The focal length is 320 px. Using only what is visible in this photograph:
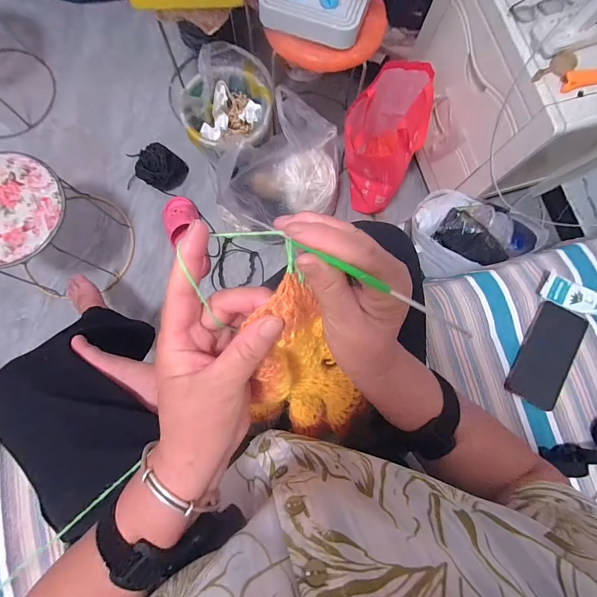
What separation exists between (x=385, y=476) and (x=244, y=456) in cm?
17.0

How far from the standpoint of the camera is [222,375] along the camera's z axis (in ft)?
0.615

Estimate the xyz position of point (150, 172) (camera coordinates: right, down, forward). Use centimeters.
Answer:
(-48.5, -41.1, 104.3)

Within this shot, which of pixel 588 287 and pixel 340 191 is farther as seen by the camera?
pixel 340 191

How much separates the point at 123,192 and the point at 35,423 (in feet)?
2.937

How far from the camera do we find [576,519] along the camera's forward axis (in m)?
0.219

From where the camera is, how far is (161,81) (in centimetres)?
122.5

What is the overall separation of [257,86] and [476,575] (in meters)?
1.095

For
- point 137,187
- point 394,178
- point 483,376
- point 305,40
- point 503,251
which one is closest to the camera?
point 483,376

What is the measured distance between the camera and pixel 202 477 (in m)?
0.201

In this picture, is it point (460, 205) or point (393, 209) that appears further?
point (393, 209)

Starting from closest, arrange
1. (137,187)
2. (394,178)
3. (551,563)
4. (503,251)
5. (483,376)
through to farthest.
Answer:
(551,563) → (483,376) → (503,251) → (394,178) → (137,187)

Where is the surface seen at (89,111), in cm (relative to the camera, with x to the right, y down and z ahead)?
(-78.5, -70.0, 119.9)

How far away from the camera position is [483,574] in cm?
16.0

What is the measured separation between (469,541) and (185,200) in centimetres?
109.3

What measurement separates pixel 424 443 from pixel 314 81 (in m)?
1.378

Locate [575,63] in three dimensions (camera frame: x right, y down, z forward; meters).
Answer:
(0.584, -0.497, 0.674)

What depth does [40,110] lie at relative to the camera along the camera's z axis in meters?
1.198

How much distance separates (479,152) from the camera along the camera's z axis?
868 mm

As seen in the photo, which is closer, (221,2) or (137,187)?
(221,2)

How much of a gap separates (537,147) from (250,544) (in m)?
0.900

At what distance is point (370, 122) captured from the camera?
1117 mm

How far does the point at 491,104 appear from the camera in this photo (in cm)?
79.3
